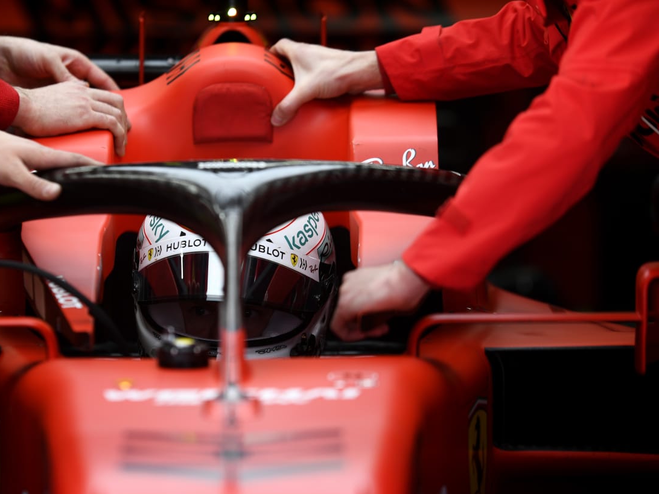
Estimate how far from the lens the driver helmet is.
5 feet.
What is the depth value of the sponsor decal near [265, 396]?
4 feet.
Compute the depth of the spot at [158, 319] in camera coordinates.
5 feet.
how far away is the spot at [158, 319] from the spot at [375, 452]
2 feet.
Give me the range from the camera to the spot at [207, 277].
5 feet.
